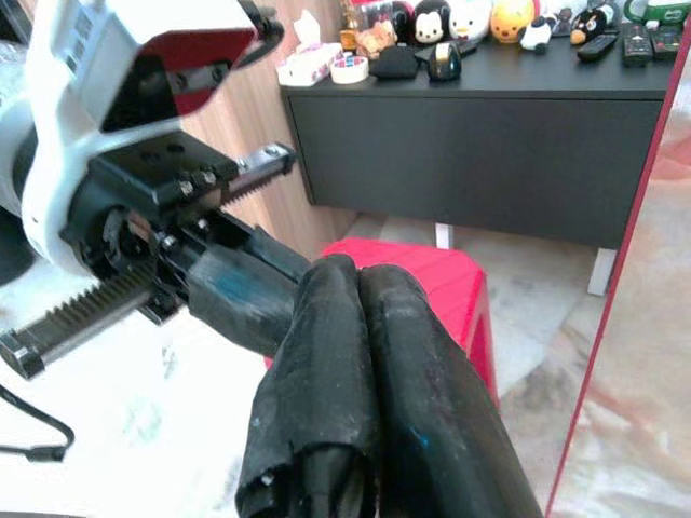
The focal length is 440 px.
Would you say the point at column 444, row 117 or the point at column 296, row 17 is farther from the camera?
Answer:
point at column 296, row 17
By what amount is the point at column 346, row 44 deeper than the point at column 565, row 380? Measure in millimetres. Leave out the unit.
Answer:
226
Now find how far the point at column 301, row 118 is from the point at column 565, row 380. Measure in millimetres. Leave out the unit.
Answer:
849
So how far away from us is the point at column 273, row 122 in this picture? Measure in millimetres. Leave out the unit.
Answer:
1069
